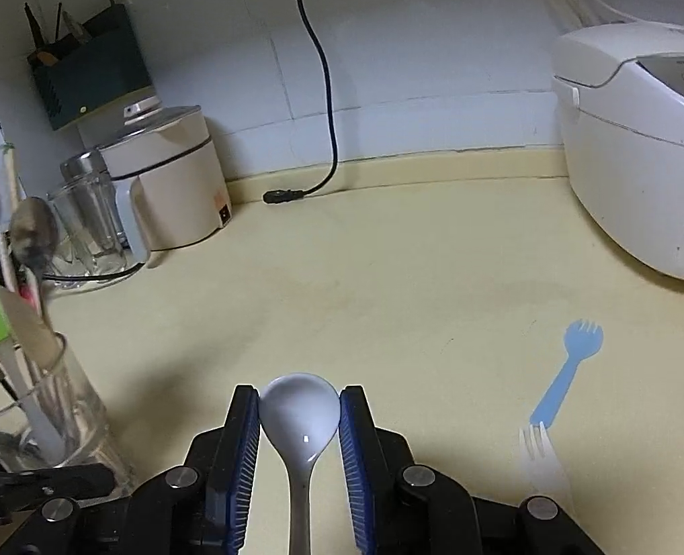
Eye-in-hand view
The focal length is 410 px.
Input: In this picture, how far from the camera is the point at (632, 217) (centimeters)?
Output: 28.3 cm or so.
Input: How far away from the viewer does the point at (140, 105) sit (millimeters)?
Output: About 504 mm from the camera.
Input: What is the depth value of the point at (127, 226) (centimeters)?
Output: Roughly 49.7 cm from the viewpoint.
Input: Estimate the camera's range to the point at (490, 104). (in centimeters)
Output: Its depth is about 51.7 cm.
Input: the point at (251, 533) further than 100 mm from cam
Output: Yep
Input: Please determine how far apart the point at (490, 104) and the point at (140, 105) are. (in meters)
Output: About 0.493 m apart.
